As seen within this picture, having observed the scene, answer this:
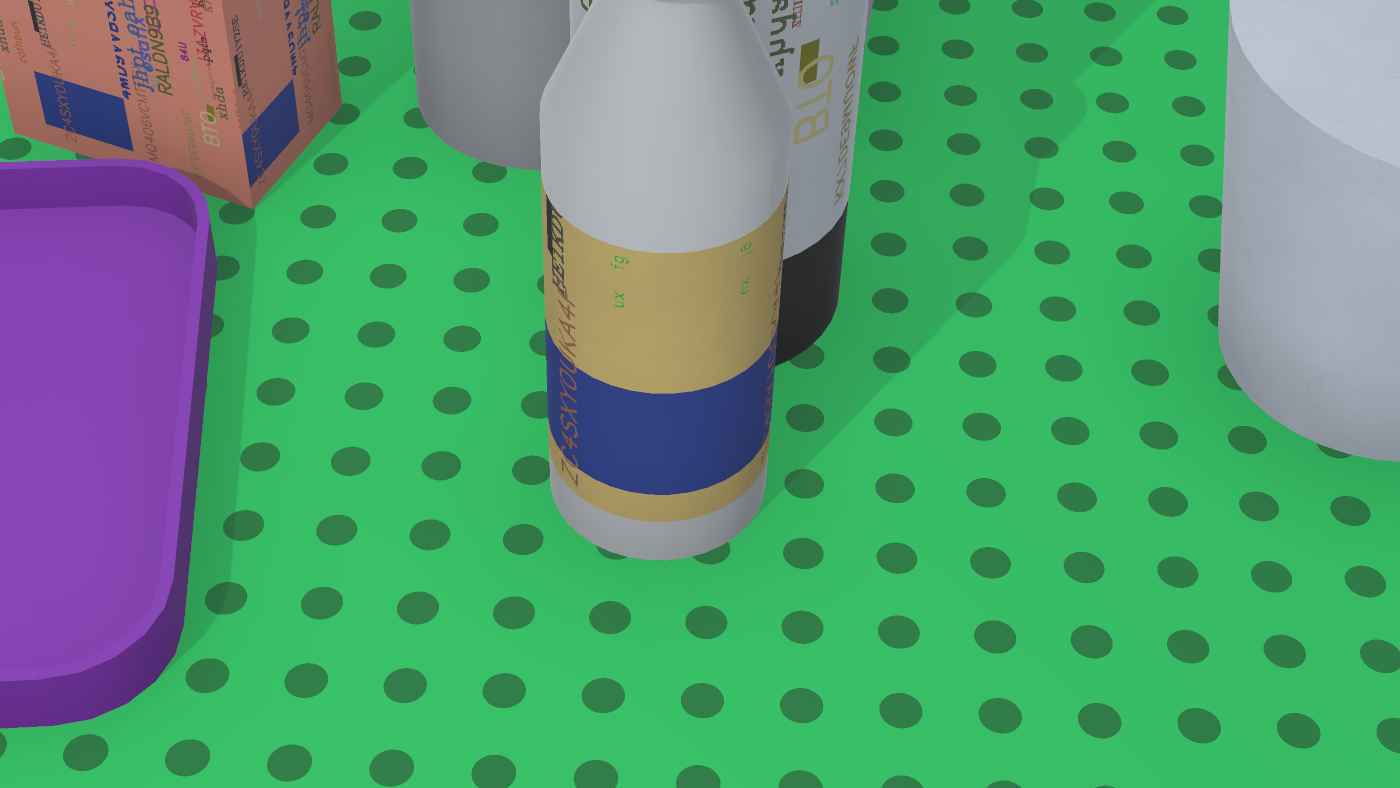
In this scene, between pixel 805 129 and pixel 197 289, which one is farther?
pixel 197 289

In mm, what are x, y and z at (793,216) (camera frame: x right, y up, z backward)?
(24, 46, -582)

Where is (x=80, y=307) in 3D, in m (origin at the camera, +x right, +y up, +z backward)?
(-0.172, 0.024, -0.625)

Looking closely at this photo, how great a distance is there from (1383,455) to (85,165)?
1.217ft

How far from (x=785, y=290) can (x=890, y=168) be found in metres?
0.096

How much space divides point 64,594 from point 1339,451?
33.5cm

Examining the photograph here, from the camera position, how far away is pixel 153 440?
59.1 cm

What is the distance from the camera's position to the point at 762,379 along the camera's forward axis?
0.544 metres

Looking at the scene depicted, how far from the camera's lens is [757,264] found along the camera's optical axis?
1.676ft

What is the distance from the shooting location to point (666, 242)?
0.493 metres

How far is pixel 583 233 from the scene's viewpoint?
49.9 cm

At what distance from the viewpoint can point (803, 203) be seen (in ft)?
1.907

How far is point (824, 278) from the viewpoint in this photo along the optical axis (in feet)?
2.010

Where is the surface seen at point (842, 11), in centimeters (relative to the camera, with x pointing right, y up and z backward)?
(3.5, 9.3, -54.5)

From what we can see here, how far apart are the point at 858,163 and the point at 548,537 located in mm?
174

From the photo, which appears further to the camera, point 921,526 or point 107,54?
point 107,54

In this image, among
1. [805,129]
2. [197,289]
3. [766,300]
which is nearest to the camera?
[766,300]

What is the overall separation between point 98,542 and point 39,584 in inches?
0.72

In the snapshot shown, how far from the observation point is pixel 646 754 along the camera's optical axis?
0.529 meters

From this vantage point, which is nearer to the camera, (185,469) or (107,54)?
(185,469)

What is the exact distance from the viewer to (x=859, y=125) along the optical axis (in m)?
0.695

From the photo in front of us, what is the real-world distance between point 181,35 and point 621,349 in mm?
184

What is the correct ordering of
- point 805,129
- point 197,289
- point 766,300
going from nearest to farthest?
point 766,300 < point 805,129 < point 197,289
